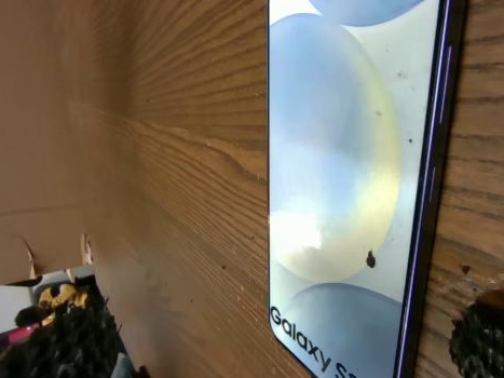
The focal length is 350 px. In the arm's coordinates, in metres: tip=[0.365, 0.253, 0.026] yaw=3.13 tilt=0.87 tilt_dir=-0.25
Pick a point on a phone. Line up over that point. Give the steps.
Phone: pixel (342, 185)
Spot straight below the gripper: (365, 285)
Offset right in the image ≈ -0.011 m
Offset up in the image ≈ 0.031 m
Image right, in the arm's axes = (cos(yaw), sin(yaw)) = (cos(3.13), sin(3.13)) = (-1.000, 0.012)
Image up, in the arm's axes = (-sin(yaw), cos(yaw)) = (-0.012, -1.000)
Move = offset right * image right + offset up * image up = -0.011 * (-1.000, 0.012) + 0.031 * (-0.012, -1.000) = (0.011, -0.031) m
Goal = tip + move = (0.365, 0.253) + (0.011, -0.031) = (0.376, 0.222) m
Distance to move = sqrt(0.011^2 + (-0.031)^2) = 0.033 m
Already lined up (within 0.02 m)? 0.033 >= 0.02, so no
